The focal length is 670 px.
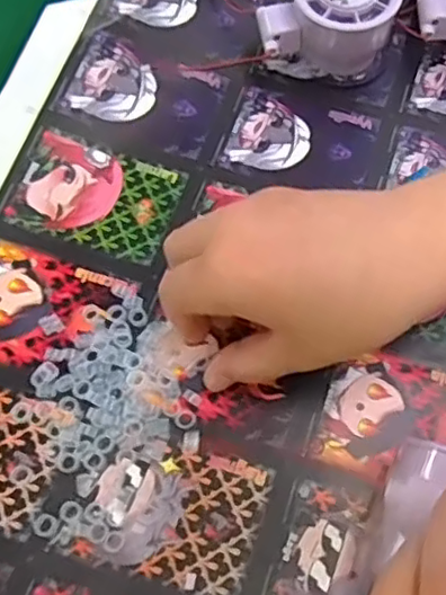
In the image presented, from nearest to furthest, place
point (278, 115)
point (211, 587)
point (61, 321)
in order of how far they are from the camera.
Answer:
point (211, 587) < point (61, 321) < point (278, 115)

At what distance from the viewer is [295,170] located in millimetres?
365

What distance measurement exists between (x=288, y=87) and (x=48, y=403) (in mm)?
214

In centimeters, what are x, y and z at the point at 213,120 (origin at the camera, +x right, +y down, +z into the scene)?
(-0.5, -10.2, 38.1)

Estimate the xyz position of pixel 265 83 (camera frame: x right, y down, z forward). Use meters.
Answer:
(0.025, -0.126, 0.387)

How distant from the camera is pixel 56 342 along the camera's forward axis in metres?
0.341

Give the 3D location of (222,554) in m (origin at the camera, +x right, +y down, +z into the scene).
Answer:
(0.001, 0.108, 0.301)

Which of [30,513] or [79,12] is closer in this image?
[30,513]

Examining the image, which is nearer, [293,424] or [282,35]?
[293,424]

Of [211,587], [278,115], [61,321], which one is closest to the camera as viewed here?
[211,587]

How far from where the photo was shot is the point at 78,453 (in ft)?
1.048

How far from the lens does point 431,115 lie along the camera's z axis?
0.370 meters

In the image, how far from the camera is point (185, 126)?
37.9 centimetres

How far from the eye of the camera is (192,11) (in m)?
0.398

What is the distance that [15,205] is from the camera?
0.365 m

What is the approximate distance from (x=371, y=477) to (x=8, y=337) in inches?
7.25

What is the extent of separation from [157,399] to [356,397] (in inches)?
3.66

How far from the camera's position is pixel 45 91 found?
37.6cm

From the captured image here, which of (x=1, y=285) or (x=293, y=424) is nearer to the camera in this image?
(x=293, y=424)

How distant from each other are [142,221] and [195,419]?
0.108 m

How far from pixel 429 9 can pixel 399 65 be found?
0.038m

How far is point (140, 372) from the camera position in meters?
0.325

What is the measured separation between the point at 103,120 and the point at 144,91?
0.094 ft
